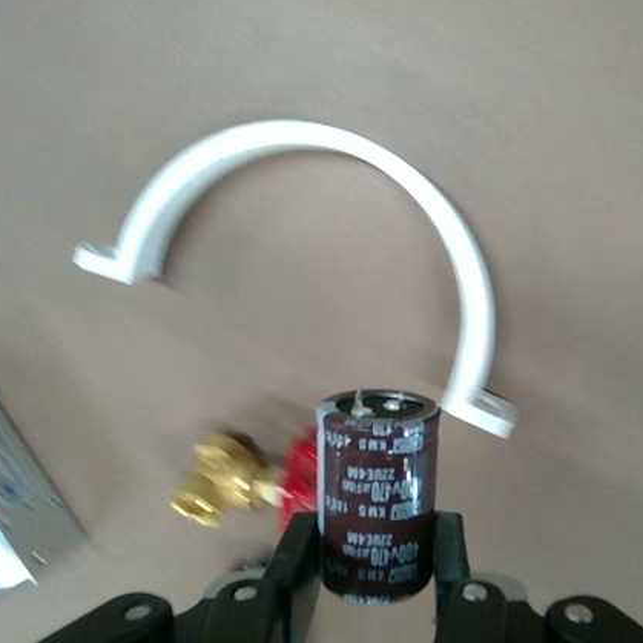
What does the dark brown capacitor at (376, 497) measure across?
2.9 centimetres
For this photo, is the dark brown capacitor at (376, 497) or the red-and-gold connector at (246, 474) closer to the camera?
The dark brown capacitor
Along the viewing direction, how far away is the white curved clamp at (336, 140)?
22.9 centimetres
